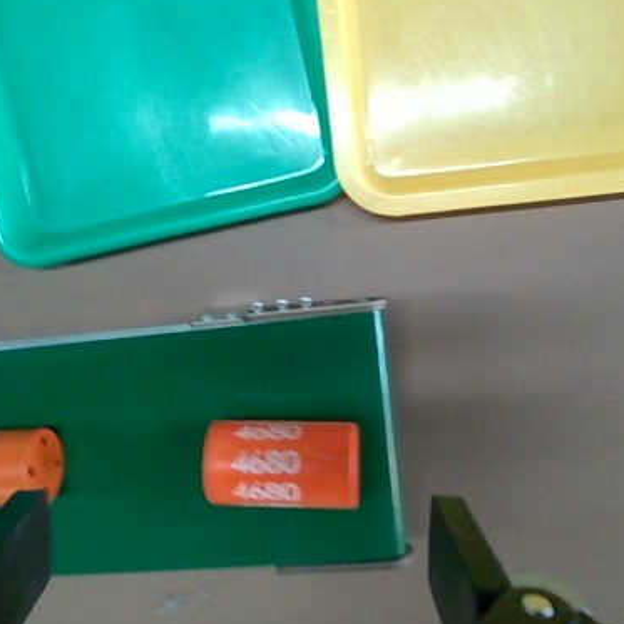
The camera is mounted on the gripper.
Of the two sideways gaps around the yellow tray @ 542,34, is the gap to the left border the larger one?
yes
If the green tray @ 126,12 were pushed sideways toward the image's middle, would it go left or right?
right
